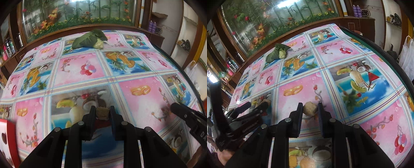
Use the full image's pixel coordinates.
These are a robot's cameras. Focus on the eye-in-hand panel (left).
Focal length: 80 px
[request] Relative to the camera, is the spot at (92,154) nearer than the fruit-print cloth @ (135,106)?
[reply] Yes
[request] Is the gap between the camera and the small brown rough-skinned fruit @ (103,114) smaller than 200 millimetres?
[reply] Yes
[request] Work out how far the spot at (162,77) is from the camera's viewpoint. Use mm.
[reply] 190 millimetres
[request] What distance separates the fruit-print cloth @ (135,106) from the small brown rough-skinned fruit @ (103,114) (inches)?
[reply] 2.6 inches
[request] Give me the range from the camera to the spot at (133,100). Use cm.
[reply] 14.5 centimetres
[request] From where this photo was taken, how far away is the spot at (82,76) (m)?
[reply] 0.181 metres
